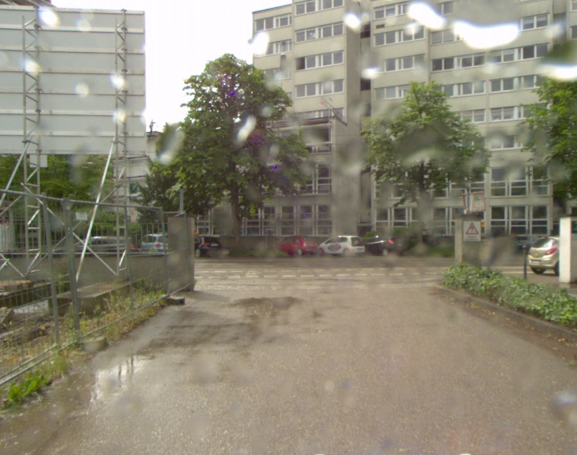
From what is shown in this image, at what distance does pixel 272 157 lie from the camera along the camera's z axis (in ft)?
111

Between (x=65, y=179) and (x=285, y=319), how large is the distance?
89.3 feet

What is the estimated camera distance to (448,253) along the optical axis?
2933 cm

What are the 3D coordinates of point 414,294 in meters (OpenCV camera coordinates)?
(3.22, 1.68, 10.69)

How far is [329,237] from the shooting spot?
3734 centimetres

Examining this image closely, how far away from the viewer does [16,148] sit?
10.8 m

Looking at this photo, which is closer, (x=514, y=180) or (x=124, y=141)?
(x=124, y=141)

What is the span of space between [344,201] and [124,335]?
34.9 m

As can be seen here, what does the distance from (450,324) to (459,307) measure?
159 centimetres

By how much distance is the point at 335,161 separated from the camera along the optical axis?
3899 cm

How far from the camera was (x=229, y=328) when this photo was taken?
7.46 m

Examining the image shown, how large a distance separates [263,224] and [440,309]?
33778 millimetres

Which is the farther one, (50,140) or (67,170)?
(67,170)

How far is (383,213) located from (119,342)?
42357mm

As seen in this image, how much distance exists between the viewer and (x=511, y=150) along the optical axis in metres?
39.8

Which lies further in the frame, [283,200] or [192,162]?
[283,200]

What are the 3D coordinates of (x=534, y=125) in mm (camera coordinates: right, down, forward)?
(19868, -8210, 33638)

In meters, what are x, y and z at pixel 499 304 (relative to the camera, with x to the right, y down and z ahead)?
(3.77, 1.37, 7.39)

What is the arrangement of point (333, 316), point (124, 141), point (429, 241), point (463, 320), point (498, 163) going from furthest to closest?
point (498, 163) > point (429, 241) > point (124, 141) > point (333, 316) > point (463, 320)

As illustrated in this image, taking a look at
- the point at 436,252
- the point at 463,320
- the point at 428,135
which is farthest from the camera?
the point at 436,252

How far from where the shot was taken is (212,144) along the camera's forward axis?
32996mm

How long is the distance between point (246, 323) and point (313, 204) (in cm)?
3138

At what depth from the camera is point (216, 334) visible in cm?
705
